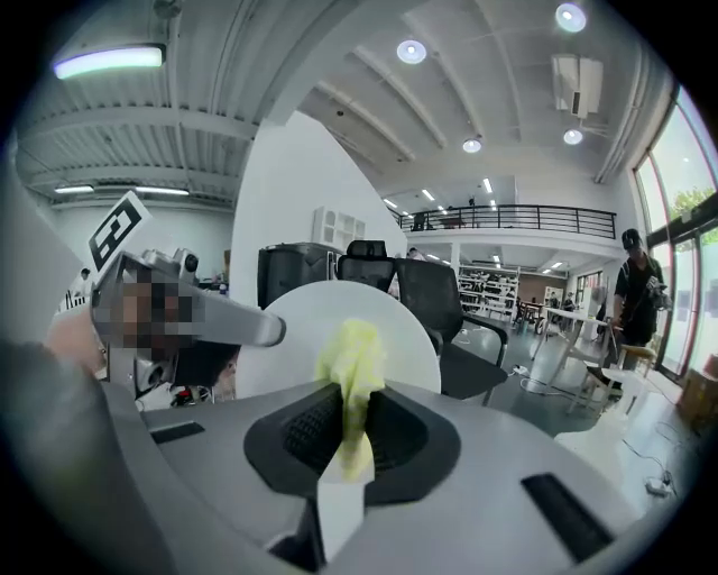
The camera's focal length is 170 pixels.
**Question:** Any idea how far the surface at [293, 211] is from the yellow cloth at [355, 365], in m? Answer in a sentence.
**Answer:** The yellow cloth at [355, 365] lies at a distance from the surface at [293, 211] of about 2.644 metres.

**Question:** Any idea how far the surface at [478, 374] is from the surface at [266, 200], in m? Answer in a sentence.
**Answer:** The surface at [266, 200] lies at a distance from the surface at [478, 374] of about 2.068 metres.

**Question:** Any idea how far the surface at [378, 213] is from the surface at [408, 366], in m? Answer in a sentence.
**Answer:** The surface at [408, 366] lies at a distance from the surface at [378, 213] of about 3.881 metres.

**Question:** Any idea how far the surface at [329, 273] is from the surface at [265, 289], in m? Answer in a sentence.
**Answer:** The surface at [265, 289] lies at a distance from the surface at [329, 273] of about 0.647 metres.

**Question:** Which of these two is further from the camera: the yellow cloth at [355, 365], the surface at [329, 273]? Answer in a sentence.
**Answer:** Measured from the camera, the farther of the yellow cloth at [355, 365] and the surface at [329, 273] is the surface at [329, 273].

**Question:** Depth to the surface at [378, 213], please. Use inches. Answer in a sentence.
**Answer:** The surface at [378, 213] lies at roughly 138.8 inches from the camera.

